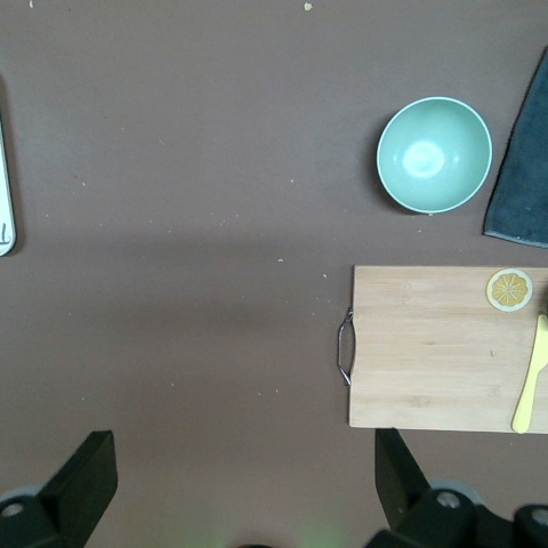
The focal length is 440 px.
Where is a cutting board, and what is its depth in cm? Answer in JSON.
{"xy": [441, 359], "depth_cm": 60.5}
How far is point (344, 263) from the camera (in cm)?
60.2
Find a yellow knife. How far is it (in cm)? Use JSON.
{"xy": [542, 337], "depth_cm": 58.6}
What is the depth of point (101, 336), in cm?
64.9
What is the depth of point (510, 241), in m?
0.578
